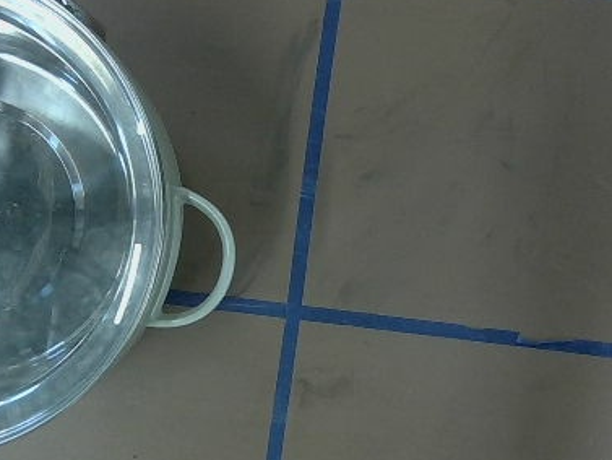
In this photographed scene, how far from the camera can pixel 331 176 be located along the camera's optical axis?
19.80 inches

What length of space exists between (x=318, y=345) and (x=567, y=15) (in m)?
0.27

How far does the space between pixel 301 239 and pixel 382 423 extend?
136 millimetres

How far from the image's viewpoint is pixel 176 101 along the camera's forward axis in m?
0.49

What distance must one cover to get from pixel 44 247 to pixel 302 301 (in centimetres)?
19.1

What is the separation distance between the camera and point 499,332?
1.702 feet

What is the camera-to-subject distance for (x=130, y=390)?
19.18 inches

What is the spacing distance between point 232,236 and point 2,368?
6.57 inches

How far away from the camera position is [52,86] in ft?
1.19

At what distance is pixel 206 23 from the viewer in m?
0.49

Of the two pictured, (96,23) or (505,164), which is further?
(505,164)

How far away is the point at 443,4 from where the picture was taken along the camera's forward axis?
51.1 cm

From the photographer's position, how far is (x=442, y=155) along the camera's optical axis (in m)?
0.51

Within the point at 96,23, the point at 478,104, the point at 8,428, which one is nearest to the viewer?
the point at 8,428

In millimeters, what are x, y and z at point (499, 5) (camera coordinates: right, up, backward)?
(127, 148, -516)

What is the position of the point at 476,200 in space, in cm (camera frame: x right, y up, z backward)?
(11.3, 1.9, -51.6)

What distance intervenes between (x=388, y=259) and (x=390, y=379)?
8.1 cm

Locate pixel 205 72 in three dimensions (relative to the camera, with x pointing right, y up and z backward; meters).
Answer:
(-0.066, 0.103, -0.491)

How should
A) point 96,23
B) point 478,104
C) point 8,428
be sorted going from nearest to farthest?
point 8,428
point 96,23
point 478,104

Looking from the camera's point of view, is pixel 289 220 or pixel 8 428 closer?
pixel 8 428

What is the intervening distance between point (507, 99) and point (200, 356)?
266mm

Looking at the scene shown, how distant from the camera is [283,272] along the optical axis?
50.0 centimetres
